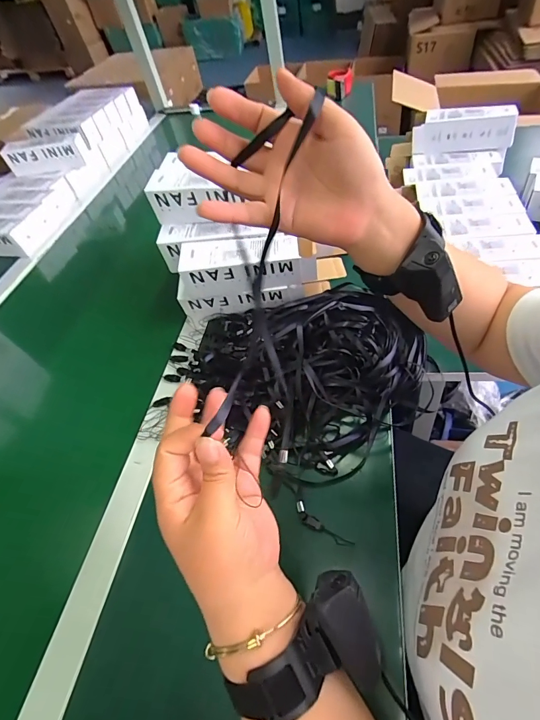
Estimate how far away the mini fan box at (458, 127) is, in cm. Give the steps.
Endpoints: (412, 132), (516, 127)
True size ≈ 21.6 cm
Size in pixels = √((516 - 412)² + (132 - 127)²) = 104 px
Focal length ≈ 370 px
Depth = focal length × true size / size in pixels = 370 × 21.6 / 104 = 76.8 cm
